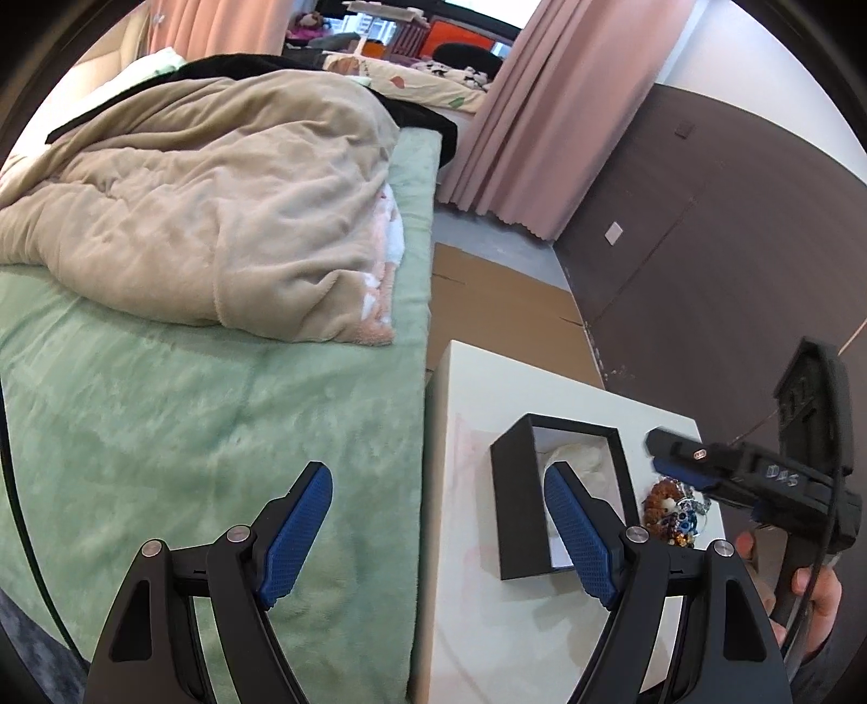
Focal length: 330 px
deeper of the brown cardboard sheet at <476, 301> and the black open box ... The brown cardboard sheet
